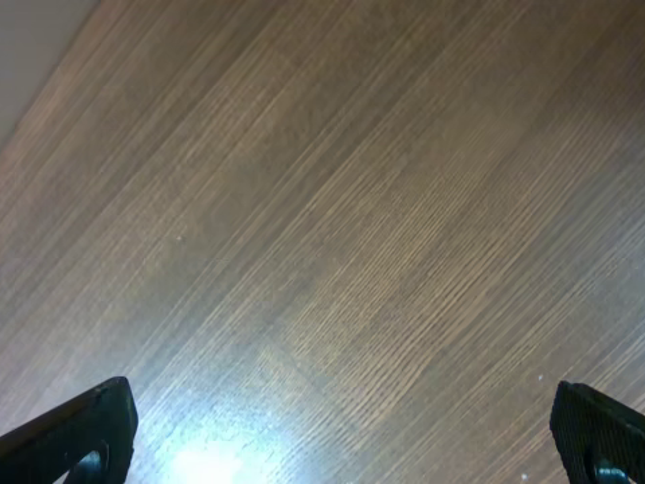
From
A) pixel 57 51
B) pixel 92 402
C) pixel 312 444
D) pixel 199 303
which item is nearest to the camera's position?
pixel 92 402

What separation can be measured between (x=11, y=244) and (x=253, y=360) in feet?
0.78

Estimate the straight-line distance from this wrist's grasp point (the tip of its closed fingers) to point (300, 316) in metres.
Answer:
0.23

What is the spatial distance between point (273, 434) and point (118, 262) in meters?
0.18

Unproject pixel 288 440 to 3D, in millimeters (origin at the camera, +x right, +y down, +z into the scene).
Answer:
(-24, 145, 322)

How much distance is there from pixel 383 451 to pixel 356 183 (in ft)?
0.62

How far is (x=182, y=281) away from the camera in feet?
1.14

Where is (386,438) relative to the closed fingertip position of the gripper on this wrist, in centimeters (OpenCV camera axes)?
(3.8, 10.4, 20.9)

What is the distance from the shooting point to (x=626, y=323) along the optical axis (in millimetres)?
266

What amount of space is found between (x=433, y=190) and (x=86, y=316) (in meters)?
0.29

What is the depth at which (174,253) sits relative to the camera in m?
0.35

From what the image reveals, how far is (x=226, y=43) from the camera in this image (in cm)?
34.3

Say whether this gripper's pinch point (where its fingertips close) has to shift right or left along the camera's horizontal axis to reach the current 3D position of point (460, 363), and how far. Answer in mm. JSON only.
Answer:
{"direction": "right", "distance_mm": 88}

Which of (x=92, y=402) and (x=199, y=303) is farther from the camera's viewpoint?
(x=199, y=303)

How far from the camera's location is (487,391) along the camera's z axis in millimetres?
287

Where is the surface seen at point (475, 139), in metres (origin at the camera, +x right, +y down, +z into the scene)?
(0.106, -0.071, 0.294)

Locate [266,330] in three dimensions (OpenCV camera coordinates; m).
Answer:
(-0.041, 0.065, 0.328)

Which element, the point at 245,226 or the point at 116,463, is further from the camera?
the point at 245,226

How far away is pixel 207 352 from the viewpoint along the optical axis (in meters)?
0.34

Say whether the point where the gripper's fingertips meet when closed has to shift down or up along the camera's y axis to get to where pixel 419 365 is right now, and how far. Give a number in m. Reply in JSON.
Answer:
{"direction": "down", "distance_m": 0.051}

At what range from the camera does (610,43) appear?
274 millimetres

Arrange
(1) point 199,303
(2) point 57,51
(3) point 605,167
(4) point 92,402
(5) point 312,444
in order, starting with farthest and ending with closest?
1. (2) point 57,51
2. (1) point 199,303
3. (5) point 312,444
4. (3) point 605,167
5. (4) point 92,402

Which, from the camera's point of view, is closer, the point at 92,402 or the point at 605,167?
the point at 92,402

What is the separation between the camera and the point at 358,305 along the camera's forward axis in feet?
1.02

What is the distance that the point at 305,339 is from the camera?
0.32 metres

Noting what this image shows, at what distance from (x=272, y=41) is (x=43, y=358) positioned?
12.52 inches

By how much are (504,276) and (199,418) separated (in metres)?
0.25
